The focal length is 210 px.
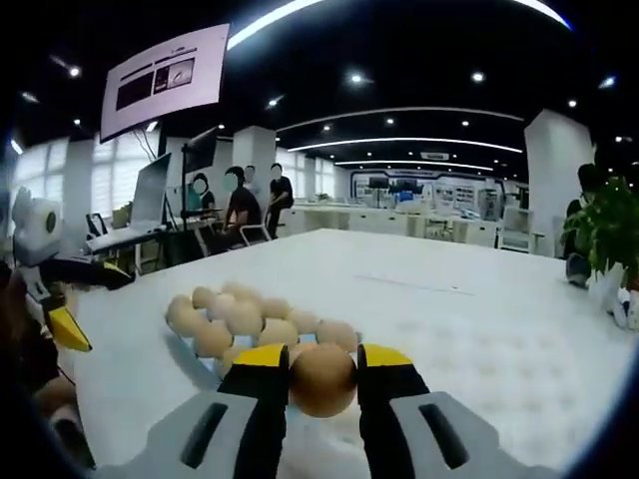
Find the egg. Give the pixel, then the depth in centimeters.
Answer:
[321, 384], 8.4 centimeters

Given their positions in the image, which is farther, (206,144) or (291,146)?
(291,146)

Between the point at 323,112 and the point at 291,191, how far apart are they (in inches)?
73.33

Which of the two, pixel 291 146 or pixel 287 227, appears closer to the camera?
pixel 287 227

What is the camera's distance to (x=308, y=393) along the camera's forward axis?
0.274 feet

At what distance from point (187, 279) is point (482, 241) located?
9.094 ft

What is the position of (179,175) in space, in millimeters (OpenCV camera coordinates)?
(-3089, -1554, 3569)

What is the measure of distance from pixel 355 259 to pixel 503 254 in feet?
2.127

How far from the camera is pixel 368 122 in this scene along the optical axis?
13.369 ft

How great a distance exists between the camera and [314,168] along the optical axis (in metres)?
5.618

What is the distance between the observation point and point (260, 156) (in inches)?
159.92

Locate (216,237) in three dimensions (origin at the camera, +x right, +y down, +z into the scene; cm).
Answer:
(-108.1, -10.5, 194.0)

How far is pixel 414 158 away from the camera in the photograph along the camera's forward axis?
16.484ft

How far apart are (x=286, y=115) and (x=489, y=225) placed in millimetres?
4208

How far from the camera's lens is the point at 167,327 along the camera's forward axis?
242 millimetres

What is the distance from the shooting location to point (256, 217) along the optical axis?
2165 millimetres

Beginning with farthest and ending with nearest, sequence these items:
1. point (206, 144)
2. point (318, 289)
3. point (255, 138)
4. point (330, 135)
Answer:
1. point (330, 135)
2. point (255, 138)
3. point (206, 144)
4. point (318, 289)

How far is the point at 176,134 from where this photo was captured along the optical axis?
342.4 centimetres
